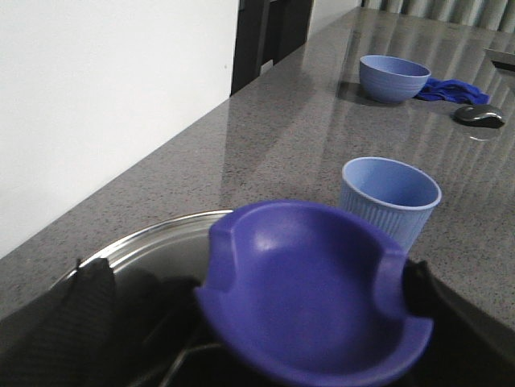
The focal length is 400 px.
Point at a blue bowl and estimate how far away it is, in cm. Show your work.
Pixel: (393, 76)
Edge pixels: (359, 76), (425, 84)
Apparent size = √((425 − 359)² + (84 − 76)²) = 66 px
Actual size ≈ 13.6 cm
Distance from the camera = focal length × actual size ÷ apparent size = 400 × 13.6 ÷ 66 = 82.4 cm
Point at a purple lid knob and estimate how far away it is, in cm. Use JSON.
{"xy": [313, 297], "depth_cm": 10.7}
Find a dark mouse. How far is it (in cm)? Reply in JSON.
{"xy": [479, 115], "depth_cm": 80.3}
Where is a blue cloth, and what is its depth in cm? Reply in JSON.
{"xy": [451, 87], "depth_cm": 95.1}
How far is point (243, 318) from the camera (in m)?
0.098
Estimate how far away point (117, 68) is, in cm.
42.3
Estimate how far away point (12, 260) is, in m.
0.341
